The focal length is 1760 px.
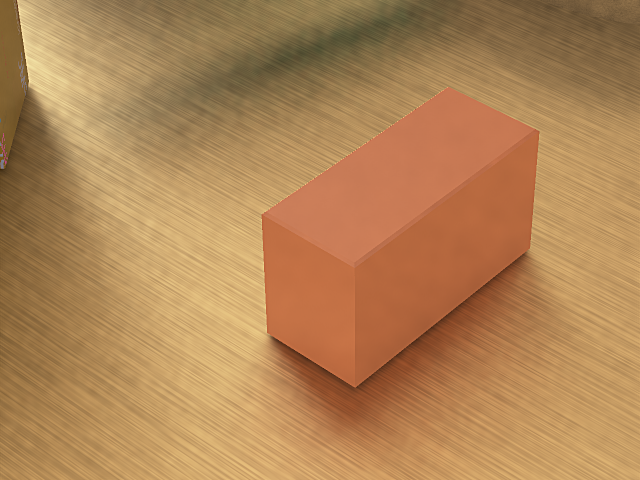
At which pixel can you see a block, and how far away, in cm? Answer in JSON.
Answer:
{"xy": [398, 233], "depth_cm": 54.0}

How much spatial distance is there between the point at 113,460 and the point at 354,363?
0.081m

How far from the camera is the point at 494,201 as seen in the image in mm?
577

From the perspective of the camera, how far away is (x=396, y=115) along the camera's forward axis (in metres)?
0.676

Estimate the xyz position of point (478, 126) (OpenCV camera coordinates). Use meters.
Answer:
(0.052, -0.037, 0.581)

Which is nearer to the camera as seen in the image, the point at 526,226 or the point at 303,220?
the point at 303,220

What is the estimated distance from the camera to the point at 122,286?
0.602 meters

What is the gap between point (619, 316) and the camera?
586 millimetres

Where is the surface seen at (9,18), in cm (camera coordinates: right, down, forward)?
(-11.6, -8.3, 65.8)

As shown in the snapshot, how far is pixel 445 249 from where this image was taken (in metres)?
0.566

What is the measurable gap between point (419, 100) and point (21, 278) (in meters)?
0.175

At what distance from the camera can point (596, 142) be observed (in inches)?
26.00

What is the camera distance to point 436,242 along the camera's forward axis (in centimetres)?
56.0

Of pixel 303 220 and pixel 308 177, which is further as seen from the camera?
pixel 308 177

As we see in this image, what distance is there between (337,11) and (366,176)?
0.188 m

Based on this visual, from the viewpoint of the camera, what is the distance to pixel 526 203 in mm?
595

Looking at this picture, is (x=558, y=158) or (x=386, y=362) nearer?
(x=386, y=362)

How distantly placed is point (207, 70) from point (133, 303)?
0.140 metres
